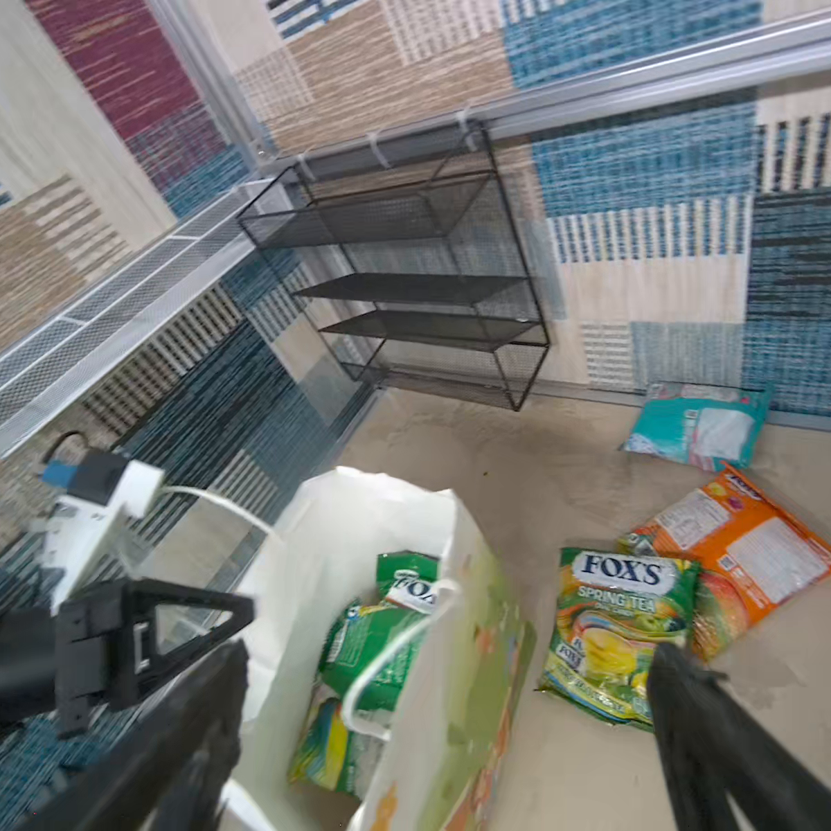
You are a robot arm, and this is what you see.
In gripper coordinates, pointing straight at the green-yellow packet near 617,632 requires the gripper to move down.
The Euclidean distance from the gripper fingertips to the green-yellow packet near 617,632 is 41.3 cm.
